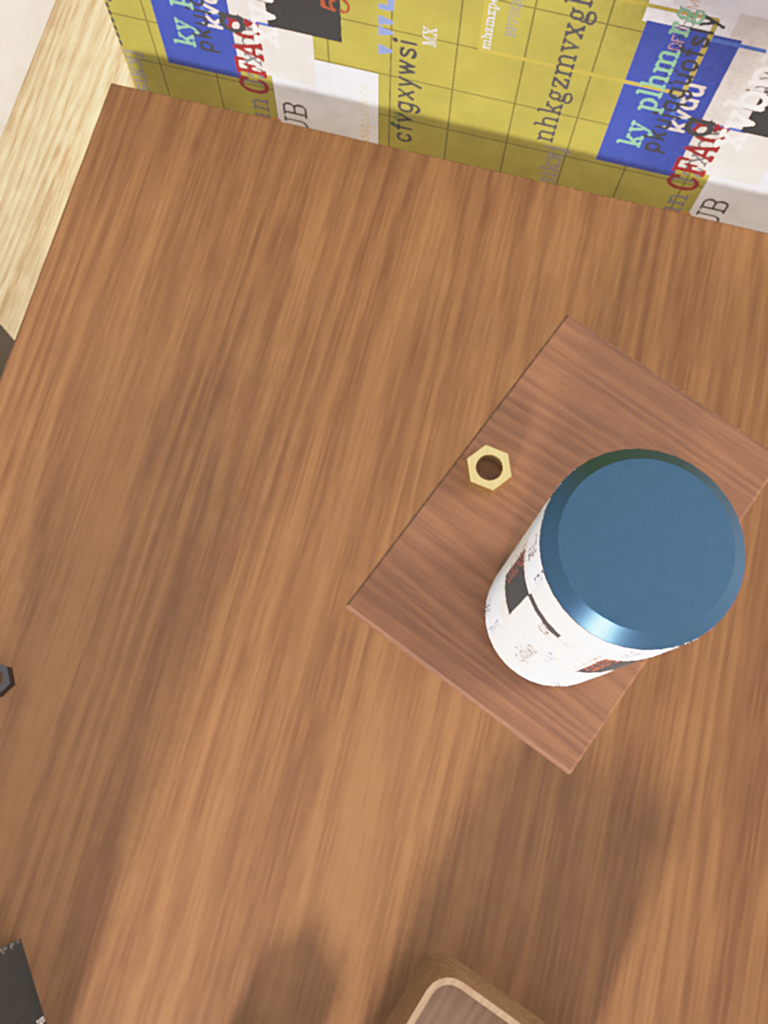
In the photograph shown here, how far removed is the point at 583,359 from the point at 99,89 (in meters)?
1.435

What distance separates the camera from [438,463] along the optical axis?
0.659 meters

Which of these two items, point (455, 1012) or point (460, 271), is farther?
point (460, 271)

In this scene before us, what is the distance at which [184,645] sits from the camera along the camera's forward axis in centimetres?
62.7

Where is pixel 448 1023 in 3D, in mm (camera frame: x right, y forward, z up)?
(38, 572, -300)

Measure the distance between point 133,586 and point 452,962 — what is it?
30.2 cm

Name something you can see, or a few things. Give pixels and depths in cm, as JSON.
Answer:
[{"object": "nut", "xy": [492, 457], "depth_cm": 38.7}]

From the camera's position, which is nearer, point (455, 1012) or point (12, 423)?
point (455, 1012)

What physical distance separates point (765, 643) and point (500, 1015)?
0.284 meters

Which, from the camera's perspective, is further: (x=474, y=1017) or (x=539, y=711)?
(x=474, y=1017)

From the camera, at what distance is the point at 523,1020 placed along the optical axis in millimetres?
529

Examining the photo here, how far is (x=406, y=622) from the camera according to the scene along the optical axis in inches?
14.81

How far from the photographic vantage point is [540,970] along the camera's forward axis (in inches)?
22.94

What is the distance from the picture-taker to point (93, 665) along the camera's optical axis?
24.56 inches

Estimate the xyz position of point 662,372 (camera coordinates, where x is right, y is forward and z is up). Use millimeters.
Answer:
(193, 676, 97)

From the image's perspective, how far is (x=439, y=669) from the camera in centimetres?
37.2

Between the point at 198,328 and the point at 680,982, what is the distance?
519 mm

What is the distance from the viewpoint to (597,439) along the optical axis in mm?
395
